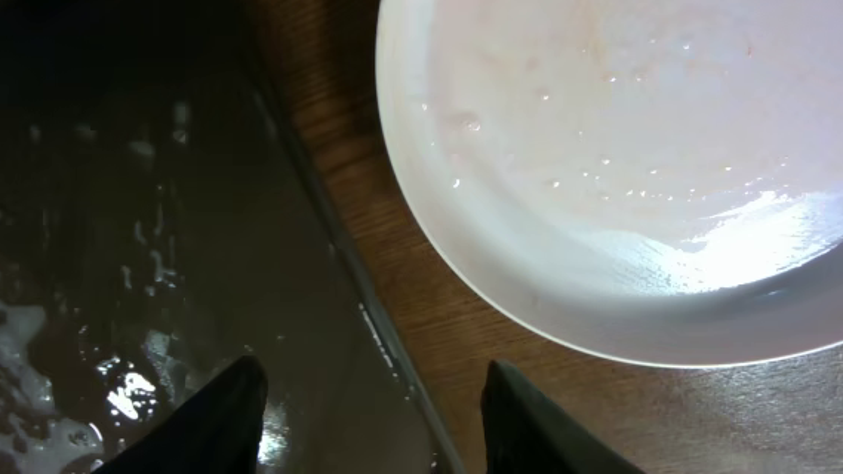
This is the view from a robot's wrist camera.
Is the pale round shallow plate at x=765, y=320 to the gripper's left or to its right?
right
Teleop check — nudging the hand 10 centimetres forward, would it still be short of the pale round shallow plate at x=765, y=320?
No
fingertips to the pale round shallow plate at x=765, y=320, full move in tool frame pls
Right by 13.1 centimetres / down by 2.9 centimetres / forward by 5.7 centimetres
